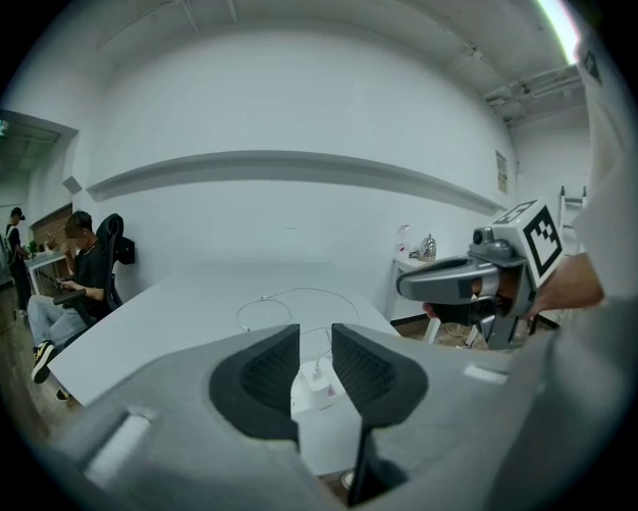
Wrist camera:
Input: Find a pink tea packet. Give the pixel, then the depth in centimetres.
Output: I don't see a pink tea packet.
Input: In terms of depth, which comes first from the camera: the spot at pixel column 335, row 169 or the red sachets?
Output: The camera can't see the red sachets from here.
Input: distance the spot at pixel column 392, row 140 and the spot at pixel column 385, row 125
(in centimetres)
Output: About 12.0 cm, straight-line.
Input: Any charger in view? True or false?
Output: true
